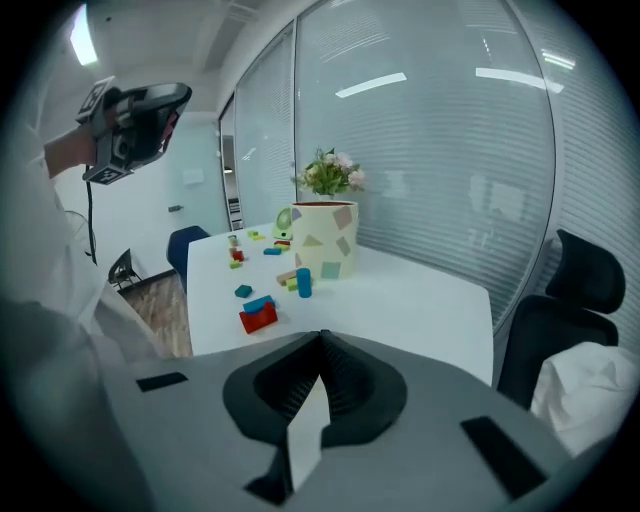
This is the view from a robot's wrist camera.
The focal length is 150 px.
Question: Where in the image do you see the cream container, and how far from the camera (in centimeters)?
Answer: (325, 240), 34 centimeters

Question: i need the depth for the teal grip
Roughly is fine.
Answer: not in this picture

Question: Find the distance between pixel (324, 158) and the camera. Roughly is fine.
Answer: 45 centimeters

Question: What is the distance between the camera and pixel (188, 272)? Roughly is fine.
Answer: 43 centimeters

